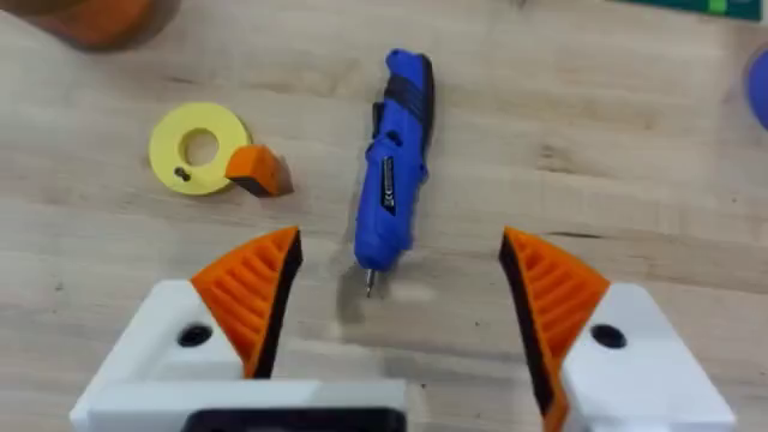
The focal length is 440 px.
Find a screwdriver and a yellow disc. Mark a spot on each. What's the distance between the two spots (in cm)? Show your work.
Screwdriver: pixel (403, 112), depth ≈ 38.8 cm
Yellow disc: pixel (196, 118), depth ≈ 40.5 cm
Offset in the image plane ≈ 19.1 cm
Depth offset = 40.5 - 38.8 = 1.7 cm
Straight-line distance = √(offset in the image plane² + depth offset²) = √(19.1² + 1.7²) = 19.2 cm
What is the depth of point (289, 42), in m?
0.437
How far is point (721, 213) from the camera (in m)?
0.418
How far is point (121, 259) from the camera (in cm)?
39.7
